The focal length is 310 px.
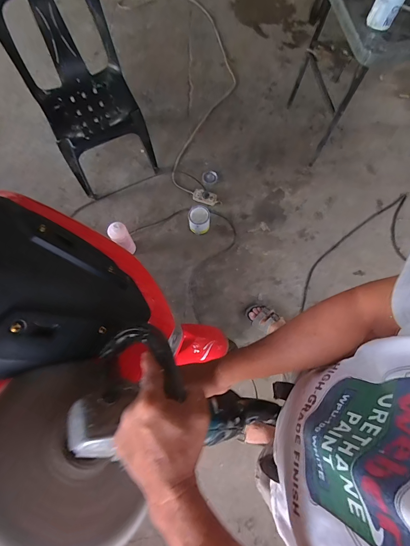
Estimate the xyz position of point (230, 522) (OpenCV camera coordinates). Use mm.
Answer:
(96, 956, 1181)

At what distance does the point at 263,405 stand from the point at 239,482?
0.884 metres

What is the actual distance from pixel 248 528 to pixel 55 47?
201.0 centimetres

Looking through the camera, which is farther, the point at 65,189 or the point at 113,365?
the point at 65,189

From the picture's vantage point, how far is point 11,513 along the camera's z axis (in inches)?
13.44

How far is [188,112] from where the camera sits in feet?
5.516

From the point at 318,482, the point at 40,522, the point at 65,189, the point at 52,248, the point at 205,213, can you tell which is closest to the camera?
the point at 318,482

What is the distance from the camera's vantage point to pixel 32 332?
1.407 ft

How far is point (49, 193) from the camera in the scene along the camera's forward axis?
1561mm

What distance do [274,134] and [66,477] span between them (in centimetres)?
158.4

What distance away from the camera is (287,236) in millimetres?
1522

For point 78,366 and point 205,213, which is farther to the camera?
point 205,213

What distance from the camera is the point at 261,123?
1.671 metres

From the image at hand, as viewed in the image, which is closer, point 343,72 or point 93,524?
point 93,524

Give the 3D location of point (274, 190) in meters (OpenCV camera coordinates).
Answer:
(0.352, -0.420, 1.572)

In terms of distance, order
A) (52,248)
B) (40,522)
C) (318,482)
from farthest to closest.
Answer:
(52,248) → (40,522) → (318,482)

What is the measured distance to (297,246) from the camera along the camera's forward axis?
150.7 cm

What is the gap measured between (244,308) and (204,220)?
1.456 feet

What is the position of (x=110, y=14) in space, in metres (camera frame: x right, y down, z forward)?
(-0.529, -1.441, 1.722)

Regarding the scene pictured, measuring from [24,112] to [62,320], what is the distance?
1.669m

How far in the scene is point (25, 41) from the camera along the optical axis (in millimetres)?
1587

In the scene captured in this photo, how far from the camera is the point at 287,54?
1786 millimetres

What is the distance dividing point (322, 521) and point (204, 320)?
1.133 metres
